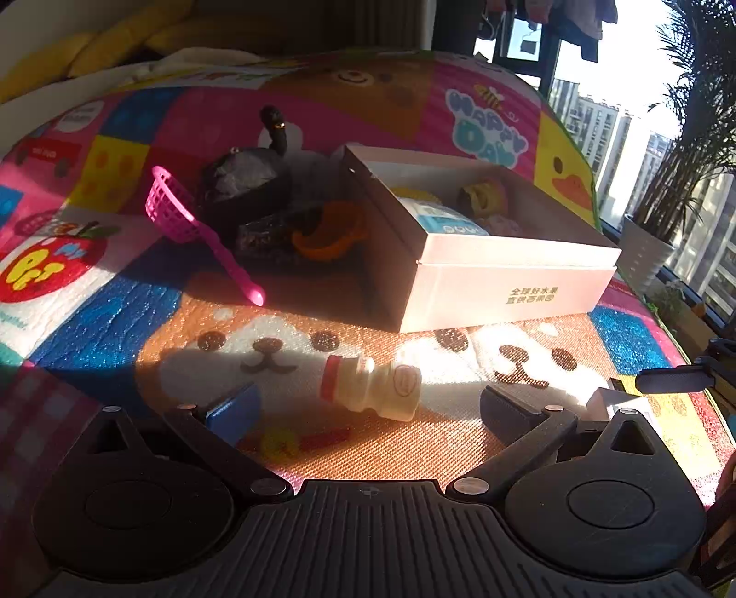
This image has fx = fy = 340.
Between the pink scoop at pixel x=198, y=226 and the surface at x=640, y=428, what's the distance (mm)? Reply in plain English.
Around 268 millimeters.
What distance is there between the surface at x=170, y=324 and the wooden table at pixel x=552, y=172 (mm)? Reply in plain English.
I'd need a view that shows the wooden table, and this one doesn't.
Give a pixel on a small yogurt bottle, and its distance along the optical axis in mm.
x=375, y=384, 146 millimeters
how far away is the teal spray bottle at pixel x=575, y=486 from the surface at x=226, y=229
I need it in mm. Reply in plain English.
I don't see any teal spray bottle in this image.
